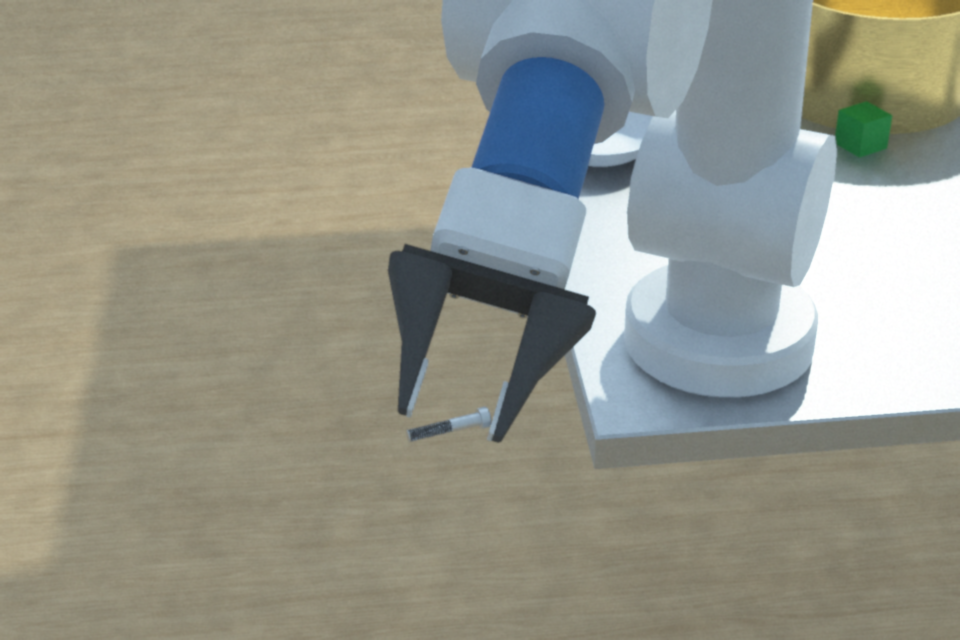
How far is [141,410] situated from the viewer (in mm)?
2177

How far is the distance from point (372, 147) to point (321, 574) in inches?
47.89

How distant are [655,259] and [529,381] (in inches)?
21.77

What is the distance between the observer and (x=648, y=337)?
1017 millimetres

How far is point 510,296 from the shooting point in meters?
0.66

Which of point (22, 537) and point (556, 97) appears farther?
point (22, 537)

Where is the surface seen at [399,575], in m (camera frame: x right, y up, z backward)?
(-0.106, -0.335, -1.875)

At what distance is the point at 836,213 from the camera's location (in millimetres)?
1223

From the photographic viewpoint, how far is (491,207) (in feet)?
2.17

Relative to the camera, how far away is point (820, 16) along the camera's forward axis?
1.31m

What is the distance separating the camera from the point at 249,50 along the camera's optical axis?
3.30 metres

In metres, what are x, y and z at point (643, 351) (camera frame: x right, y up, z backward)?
(0.117, -0.023, -1.025)

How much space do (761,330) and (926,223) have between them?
0.896ft

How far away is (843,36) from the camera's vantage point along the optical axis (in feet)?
4.28

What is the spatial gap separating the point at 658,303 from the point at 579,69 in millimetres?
363

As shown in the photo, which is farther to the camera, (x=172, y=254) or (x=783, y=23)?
(x=172, y=254)

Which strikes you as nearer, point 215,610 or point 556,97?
point 556,97

